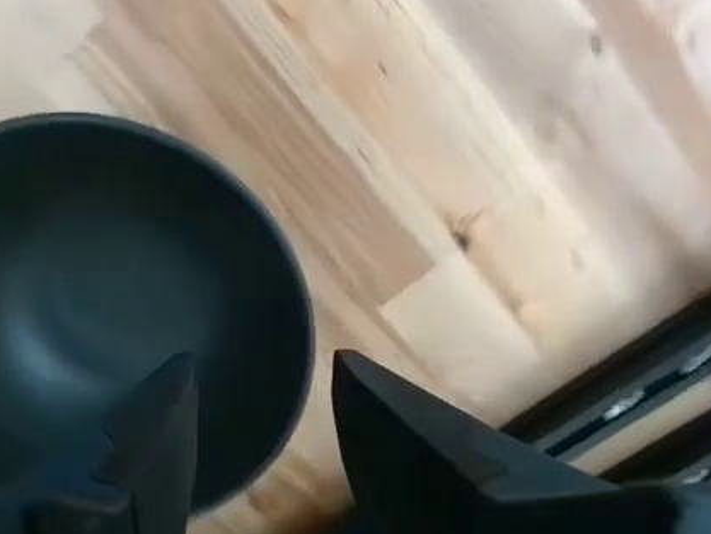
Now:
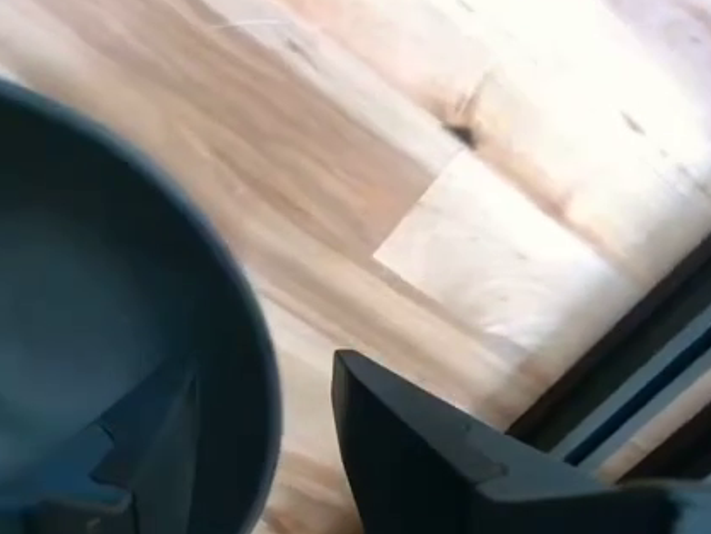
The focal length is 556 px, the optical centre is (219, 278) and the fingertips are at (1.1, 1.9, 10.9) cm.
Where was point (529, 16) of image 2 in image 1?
[524, 173]
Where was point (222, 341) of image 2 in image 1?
[270, 340]
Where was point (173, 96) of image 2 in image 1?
[264, 161]
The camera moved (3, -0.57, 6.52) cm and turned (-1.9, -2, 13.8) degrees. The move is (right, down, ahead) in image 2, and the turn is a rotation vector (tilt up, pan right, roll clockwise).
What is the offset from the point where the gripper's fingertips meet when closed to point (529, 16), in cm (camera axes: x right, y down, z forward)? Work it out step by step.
Match in image 1: (524, 173)
Lens distortion: small
Corrected for the turn = (524, 173) rotated by (1.9, 2, -13.8) degrees = (515, 77)
Parallax in y = 77 - 16 = 61 px
Pixels from centre = 77 - 278 = -201 px
Depth = (focal length × move down - pixels from centre × move ahead) / parallax = (556 × (-0.57) - (-201) × 6.52) / 61 = (-316.92 - (-1310.52)) / 61 = 993.6 / 61 = 16.3 cm
Right of the camera ≈ 9.2 cm
Down from the camera ≈ -7.8 cm
Offset = (right, down, depth) - fingertips = (9.2, -7.8, 16.3) - (1.1, 1.9, 10.9) = (8.1, -9.7, 5.4) cm
Would closing now pinch that exact spot? no
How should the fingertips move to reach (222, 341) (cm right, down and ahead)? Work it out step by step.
Match in image 1: (270, 340)
Lens distortion: small
Corrected for the turn = (270, 340) rotated by (1.9, 2, -13.8) degrees = (300, 306)
Parallax in x = 300 - 222 = 78 px
Pixels from centre = 300 - 219 = 81 px
Depth = (focal length × move right - pixels from centre × move ahead) / parallax = (556 × 3 - 81 × 6.52) / 78 = (1668 - 528.12) / 78 = 1139.88 / 78 = 14.6 cm
Right of the camera = (x - centre x) × depth / focal length = (222 - 219) × 14.6 / 556 = 0.1 cm
Down from the camera = (y - centre y) × depth / focal length = (341 - 278) × 14.6 / 556 = 1.7 cm
Offset = (right, down, depth) - fingertips = (0.1, 1.7, 14.6) - (1.1, 1.9, 10.9) = (-1.0, -0.2, 3.7) cm
Would closing now pinch that exact spot? no
